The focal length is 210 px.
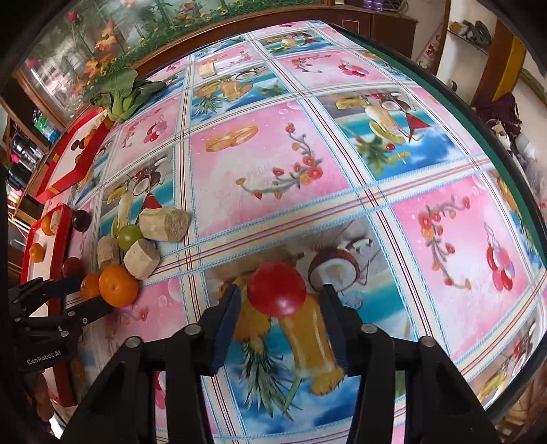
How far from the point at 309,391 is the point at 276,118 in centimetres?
23.4

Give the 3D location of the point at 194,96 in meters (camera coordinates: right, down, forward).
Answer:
(-0.125, -0.205, 0.244)

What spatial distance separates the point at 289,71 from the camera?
9.12 inches

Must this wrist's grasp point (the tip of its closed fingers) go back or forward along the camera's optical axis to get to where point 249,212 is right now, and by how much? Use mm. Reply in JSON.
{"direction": "forward", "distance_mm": 27}

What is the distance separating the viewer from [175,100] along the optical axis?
0.831 feet

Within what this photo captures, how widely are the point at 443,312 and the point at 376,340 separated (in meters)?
0.084

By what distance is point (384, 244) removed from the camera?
0.131 metres

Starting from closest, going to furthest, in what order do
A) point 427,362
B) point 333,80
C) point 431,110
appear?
point 427,362 → point 431,110 → point 333,80

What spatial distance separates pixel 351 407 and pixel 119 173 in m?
0.341

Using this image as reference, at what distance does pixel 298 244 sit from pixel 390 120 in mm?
164

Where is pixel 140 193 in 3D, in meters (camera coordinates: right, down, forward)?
(-0.148, -0.044, 0.186)

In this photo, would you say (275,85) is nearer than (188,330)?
No

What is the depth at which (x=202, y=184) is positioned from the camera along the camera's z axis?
17.4 centimetres

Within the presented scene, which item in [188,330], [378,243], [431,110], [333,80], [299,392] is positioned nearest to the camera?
[188,330]

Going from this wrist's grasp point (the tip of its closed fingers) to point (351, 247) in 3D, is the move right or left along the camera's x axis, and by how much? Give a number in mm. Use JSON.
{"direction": "right", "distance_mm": 47}

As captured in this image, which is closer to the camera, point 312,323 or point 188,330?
point 188,330

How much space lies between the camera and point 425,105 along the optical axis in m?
0.177

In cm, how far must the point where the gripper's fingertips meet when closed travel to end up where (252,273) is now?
2.4

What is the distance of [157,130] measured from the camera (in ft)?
0.744

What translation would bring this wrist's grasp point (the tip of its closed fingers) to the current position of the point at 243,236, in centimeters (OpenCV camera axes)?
(-2.7, -3.6, 2.0)

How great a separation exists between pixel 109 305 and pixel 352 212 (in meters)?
0.215

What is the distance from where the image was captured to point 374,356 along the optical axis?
59 mm

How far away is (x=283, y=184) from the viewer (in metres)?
0.160

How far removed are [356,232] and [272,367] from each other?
104mm

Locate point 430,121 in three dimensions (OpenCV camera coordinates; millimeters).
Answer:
(171, -128, 166)

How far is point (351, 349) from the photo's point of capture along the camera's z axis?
68 mm

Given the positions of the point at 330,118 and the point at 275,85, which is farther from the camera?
the point at 275,85
